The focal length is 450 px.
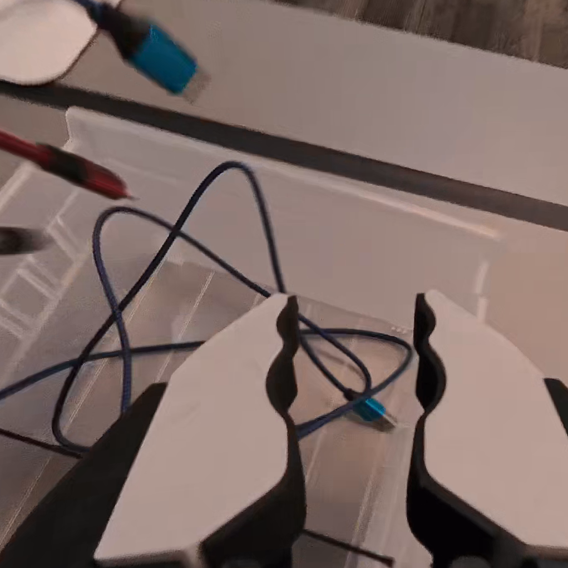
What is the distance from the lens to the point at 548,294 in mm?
285

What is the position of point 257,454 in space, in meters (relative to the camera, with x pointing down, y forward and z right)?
(0.030, 0.077, -0.004)

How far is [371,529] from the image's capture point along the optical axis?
22.6 centimetres

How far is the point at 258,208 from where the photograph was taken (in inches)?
9.27

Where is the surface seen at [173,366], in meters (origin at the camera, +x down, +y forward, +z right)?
(0.051, 0.285, -0.065)

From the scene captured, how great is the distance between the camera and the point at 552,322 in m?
0.275

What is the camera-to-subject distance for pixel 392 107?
37.8 cm

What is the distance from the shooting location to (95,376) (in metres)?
0.285

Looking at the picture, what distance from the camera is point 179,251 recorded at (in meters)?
0.317

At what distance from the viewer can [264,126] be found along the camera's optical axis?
1.232 feet

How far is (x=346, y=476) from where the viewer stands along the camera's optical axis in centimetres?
24.1

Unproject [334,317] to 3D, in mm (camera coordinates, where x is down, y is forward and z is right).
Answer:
(23, 293, 34)

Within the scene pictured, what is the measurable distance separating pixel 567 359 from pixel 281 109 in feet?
0.948
